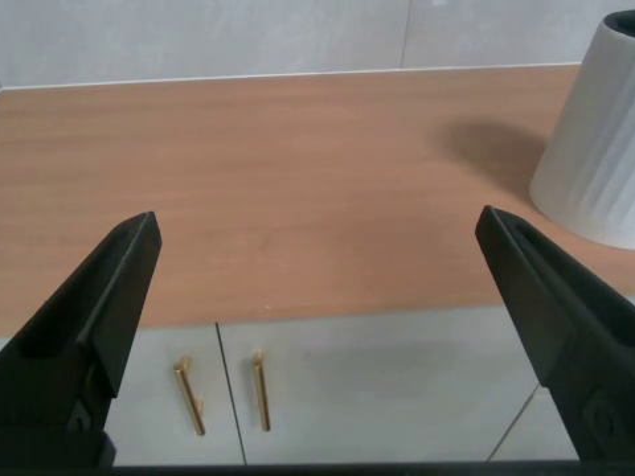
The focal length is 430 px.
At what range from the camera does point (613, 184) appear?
456 millimetres

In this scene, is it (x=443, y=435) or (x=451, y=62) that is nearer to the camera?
(x=443, y=435)

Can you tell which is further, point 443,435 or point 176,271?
point 443,435

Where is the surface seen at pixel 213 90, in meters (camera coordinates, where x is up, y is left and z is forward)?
(0.280, 0.197, 0.806)

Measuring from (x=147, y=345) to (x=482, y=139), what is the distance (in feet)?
1.84

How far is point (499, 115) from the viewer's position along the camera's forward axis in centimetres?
74.9

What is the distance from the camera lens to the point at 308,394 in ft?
1.74

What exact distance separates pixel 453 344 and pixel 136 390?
355mm

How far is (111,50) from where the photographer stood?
0.79m

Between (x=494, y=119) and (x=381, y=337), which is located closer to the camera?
(x=381, y=337)

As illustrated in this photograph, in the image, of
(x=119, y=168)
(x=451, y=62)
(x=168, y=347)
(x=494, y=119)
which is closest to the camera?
(x=168, y=347)

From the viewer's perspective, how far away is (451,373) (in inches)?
21.25

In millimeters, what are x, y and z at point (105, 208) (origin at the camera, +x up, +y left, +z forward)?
(37, 259, 509)

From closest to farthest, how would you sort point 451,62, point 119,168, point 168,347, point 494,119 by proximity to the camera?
point 168,347 → point 119,168 → point 494,119 → point 451,62

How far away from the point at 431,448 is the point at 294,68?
2.453 feet

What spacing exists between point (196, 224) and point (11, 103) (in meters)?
0.53

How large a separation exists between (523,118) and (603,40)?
322 millimetres

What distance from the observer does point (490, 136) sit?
0.69 meters

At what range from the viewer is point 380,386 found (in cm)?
54.0

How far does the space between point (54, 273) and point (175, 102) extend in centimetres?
44.2

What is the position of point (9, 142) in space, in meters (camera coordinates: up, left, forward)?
(0.148, 0.474, 0.630)

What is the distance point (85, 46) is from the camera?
2.545 feet

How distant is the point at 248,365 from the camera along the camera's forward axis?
18.09 inches
